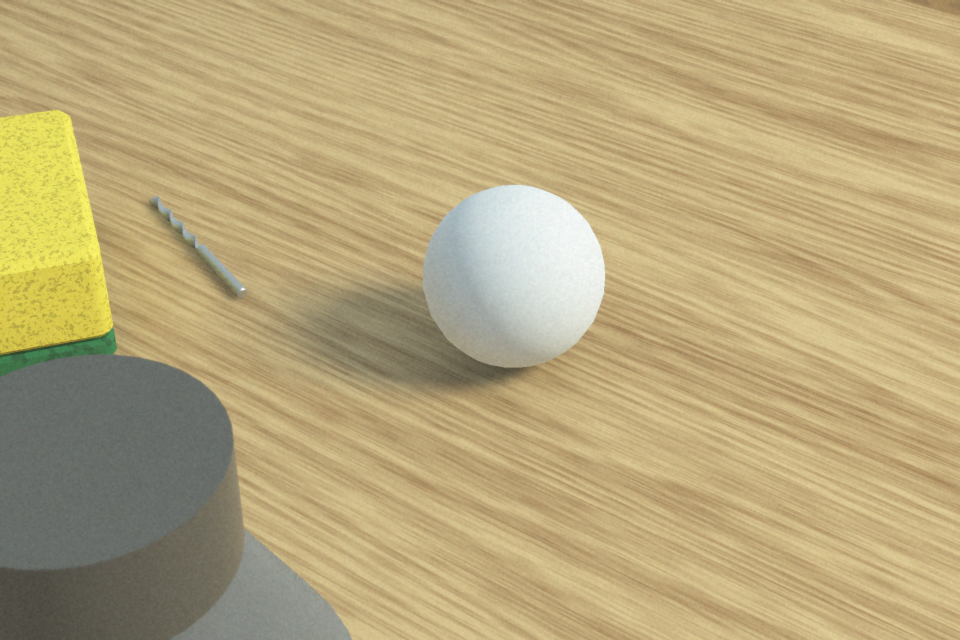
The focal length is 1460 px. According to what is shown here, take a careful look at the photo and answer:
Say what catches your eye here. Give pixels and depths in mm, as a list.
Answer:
- ball [513, 276]: 321 mm

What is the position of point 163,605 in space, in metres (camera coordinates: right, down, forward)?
(-0.029, 0.026, 0.134)

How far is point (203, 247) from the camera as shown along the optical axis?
383 mm

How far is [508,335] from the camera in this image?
12.85 inches

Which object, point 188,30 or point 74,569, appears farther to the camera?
point 188,30

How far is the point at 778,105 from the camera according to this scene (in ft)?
1.492

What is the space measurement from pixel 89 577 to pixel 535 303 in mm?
202

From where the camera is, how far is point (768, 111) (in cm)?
45.2

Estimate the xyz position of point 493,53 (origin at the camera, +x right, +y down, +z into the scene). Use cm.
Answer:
(0.4, -8.8, 48.0)

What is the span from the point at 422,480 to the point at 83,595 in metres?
0.191

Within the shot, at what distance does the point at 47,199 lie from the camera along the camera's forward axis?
1.142ft

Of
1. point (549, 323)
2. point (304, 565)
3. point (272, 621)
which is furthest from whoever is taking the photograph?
point (549, 323)

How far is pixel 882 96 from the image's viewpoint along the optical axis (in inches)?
18.13

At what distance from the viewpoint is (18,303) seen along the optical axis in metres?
0.332

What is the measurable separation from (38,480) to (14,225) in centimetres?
21.8

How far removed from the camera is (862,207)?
0.409m

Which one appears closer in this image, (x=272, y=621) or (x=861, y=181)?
(x=272, y=621)
